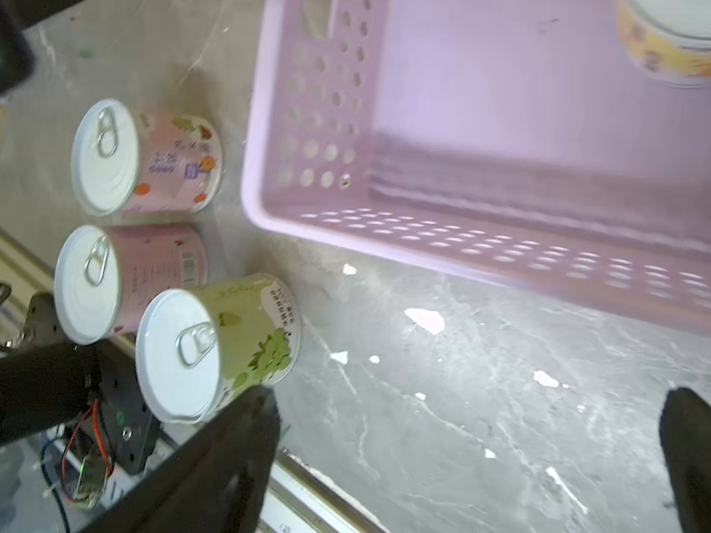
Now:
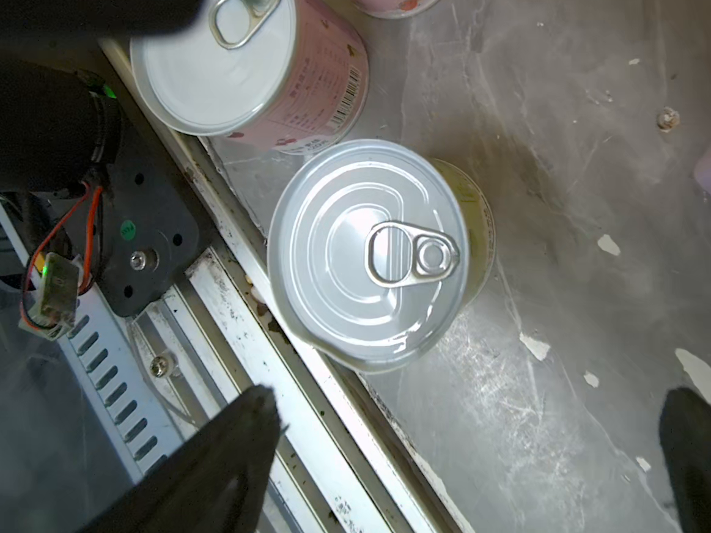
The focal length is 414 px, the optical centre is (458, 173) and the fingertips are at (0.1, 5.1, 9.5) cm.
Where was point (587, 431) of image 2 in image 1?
[384, 393]
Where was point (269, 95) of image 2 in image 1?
[116, 299]
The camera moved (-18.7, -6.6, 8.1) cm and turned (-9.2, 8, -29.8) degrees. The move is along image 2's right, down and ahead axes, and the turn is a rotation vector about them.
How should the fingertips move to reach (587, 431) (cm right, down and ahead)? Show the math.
Same point in image 1: (384, 393)
Lens distortion: small
Without the rotation = (384, 393) rotated by (9.2, -8, 29.8) degrees = (248, 247)
Shift in x = 248 − 587 = -339 px
Pixels from centre = 248 − 458 = -210 px
Depth = (focal length × move right − pixels from centre × move ahead) ÷ shift = (414 × (-18.7) − (-210) × 8.1) ÷ (-339) = (-7741.8 − (-1701)) ÷ (-339) = -6040.8 ÷ (-339) = 17.8 cm
Right of the camera ≈ 5.5 cm
Down from the camera ≈ 10.4 cm
Offset = (right, down, depth) − fingertips = (5.5, 10.4, 17.8) − (0.1, 5.1, 9.5) = (5.4, 5.3, 8.3) cm
Between the fingers? no
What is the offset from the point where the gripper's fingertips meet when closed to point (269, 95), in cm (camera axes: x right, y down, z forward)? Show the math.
Same point in image 1: (116, 299)
Lens distortion: small
Without the rotation = (116, 299) rotated by (9.2, -8, 29.8) degrees = (4, 18)
Shift in x = 4 − 269 = -265 px
Pixels from centre = 4 − 458 = -454 px
Depth = (focal length × move right − pixels from centre × move ahead) ÷ shift = (414 × (-18.7) − (-454) × 8.1) ÷ (-265) = (-7741.8 − (-3677.4)) ÷ (-265) = -4064.4 ÷ (-265) = 15.3 cm
Right of the camera ≈ -7.0 cm
Down from the camera ≈ -2.7 cm
Offset = (right, down, depth) − fingertips = (-7.0, -2.7, 15.3) − (0.1, 5.1, 9.5) = (-7.1, -7.8, 5.8) cm
Between the fingers? no
